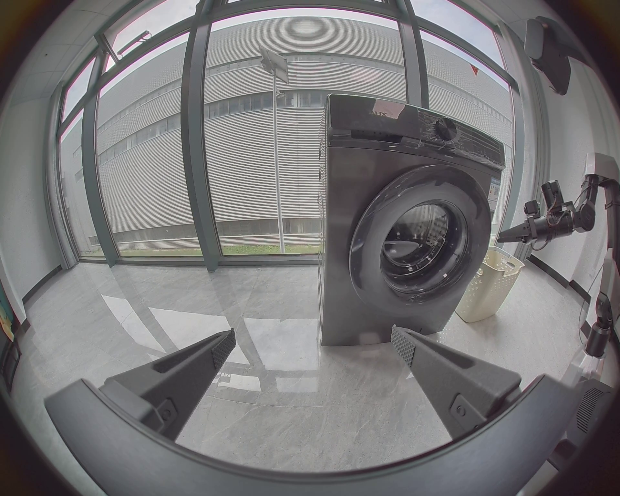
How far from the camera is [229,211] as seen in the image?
44.91 inches

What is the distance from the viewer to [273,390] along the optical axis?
0.470 meters

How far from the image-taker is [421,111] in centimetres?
27.6

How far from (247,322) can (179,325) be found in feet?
1.249

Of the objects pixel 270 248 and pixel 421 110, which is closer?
pixel 421 110

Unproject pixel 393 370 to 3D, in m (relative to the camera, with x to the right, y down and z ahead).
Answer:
(0.324, 0.475, 0.514)

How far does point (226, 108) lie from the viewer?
0.826 meters

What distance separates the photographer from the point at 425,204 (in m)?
0.380

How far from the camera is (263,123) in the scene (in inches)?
35.02

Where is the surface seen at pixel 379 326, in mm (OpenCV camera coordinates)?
(266, 301, 571)

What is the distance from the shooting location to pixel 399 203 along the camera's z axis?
37.8cm

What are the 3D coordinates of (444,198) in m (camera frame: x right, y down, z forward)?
(0.365, -0.133, 0.367)

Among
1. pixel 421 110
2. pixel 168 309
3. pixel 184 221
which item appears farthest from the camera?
pixel 184 221

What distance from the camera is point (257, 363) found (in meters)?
0.564

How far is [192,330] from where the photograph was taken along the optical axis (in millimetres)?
677

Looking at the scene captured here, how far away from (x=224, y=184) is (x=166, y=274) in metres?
0.885

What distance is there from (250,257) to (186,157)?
32.94 inches

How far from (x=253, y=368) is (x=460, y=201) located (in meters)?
0.901

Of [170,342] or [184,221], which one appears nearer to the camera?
[170,342]

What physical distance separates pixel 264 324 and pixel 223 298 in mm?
341

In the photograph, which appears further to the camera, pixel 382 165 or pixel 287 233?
pixel 287 233

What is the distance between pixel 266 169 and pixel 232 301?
84.6cm

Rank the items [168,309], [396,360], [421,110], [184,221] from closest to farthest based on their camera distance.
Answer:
[421,110], [396,360], [168,309], [184,221]
